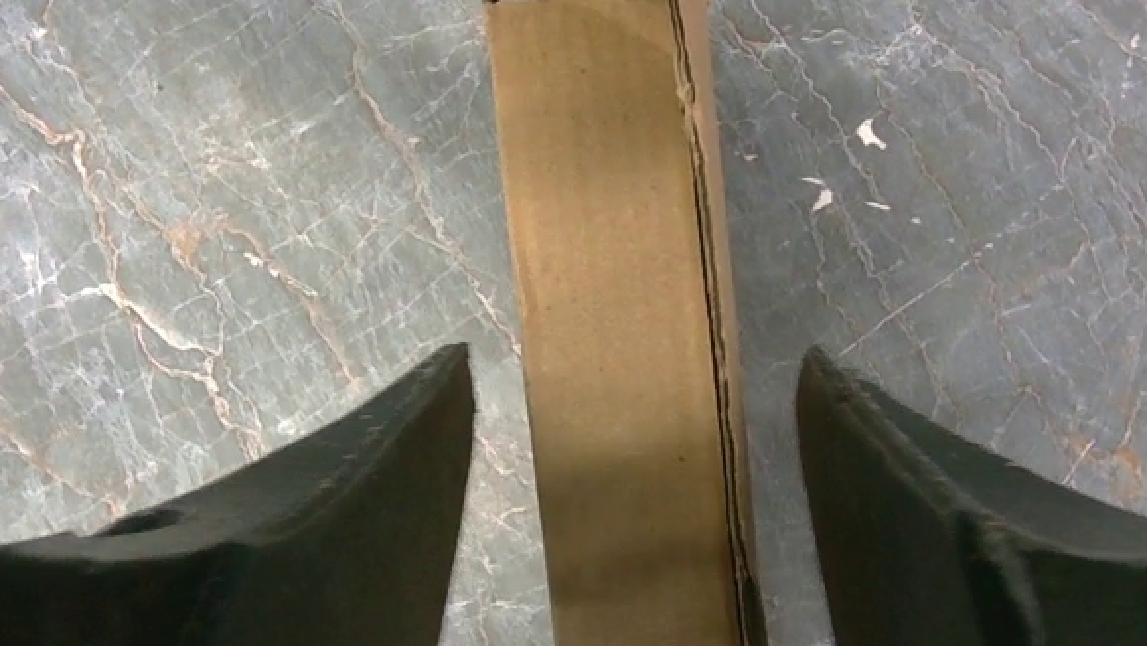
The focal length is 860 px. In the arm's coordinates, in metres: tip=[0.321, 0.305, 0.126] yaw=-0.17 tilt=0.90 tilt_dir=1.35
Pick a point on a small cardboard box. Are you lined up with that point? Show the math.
Small cardboard box: pixel (597, 46)
Going straight down, the gripper lands at: (634, 361)
Error right in the picture: about -0.006 m
Error up in the picture: about 0.049 m
Picture right, in the arm's axes = (cos(yaw), sin(yaw)) = (cos(-0.17), sin(-0.17)) = (0.986, -0.169)
Picture up, in the arm's axes = (-sin(yaw), cos(yaw)) = (0.169, 0.986)
Move = error right * picture right + error up * picture up = -0.006 * (0.986, -0.169) + 0.049 * (0.169, 0.986) = (0.002, 0.049) m
Goal = tip + move = (0.321, 0.305) + (0.002, 0.049) = (0.323, 0.354) m
Length of the move = sqrt(0.002^2 + 0.049^2) = 0.049 m
Lined up (within 0.02 m)? 0.049 >= 0.02, so no
